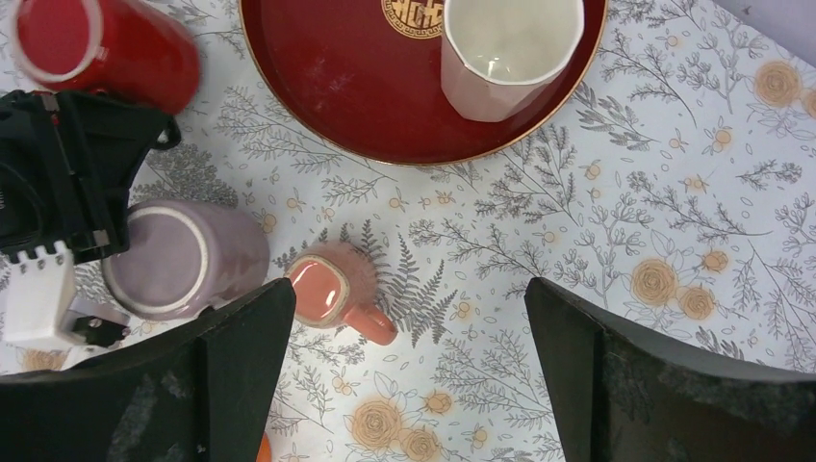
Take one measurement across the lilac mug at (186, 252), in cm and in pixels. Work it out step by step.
True size ≈ 7.7 cm
Edges: (186, 200), (186, 316)
Size in the image = 316 - 200 = 116 px
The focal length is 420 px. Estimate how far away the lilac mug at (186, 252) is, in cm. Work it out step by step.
Depth = focal length × true size / size in the image = 420 × 7.7 / 116 = 27.9 cm
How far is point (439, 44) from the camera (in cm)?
35.6
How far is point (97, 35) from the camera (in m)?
0.251
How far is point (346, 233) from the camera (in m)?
0.357
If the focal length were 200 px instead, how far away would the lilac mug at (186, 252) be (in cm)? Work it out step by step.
Depth = focal length × true size / size in the image = 200 × 7.7 / 116 = 13.3 cm
